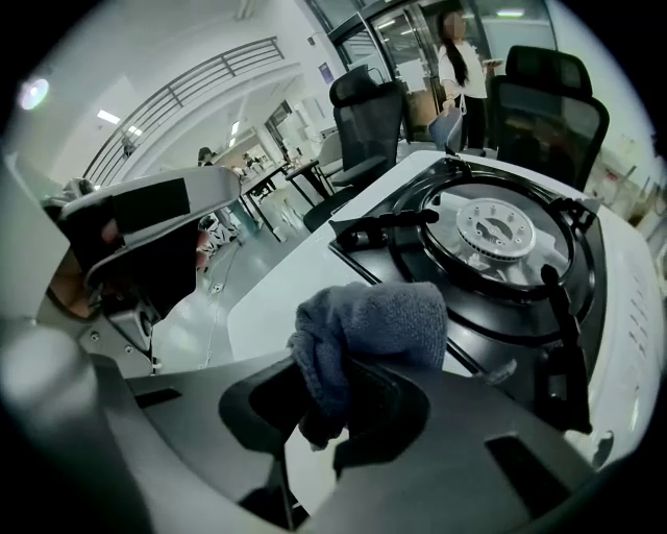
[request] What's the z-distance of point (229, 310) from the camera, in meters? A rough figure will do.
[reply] roughly 1.62 meters
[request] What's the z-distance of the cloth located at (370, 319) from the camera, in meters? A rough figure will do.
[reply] roughly 0.08 meters
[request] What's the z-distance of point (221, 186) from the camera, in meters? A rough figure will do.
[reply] roughly 0.08 meters
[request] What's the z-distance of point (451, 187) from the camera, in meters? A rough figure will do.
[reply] roughly 0.12 meters
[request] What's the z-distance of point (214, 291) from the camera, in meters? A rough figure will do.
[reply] roughly 2.04 meters
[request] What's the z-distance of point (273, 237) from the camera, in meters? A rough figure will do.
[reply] roughly 2.15 meters
